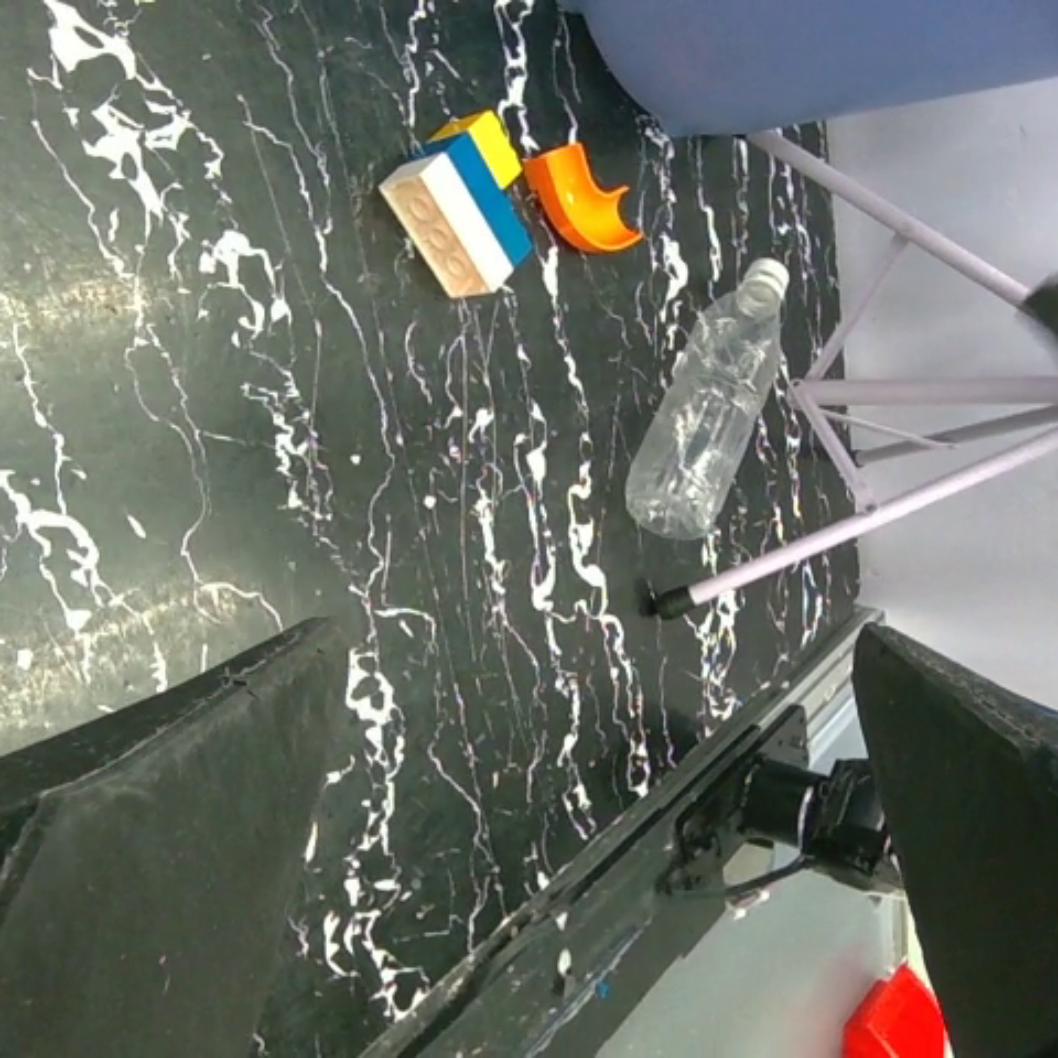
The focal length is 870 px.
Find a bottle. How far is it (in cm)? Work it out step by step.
Position in the image: (686, 461)
Endpoints: (675, 379), (756, 414)
Apparent size = √((756 - 675)² + (414 - 379)²) = 88 px
Actual size ≈ 5.8 cm
Distance = focal length · actual size / apparent size = 870 · 5.8 / 88 = 57.3 cm
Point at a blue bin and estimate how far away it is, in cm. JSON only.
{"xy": [706, 65], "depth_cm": 46.1}
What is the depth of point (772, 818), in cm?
68.1
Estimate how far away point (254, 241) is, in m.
0.356
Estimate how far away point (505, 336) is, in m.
0.472
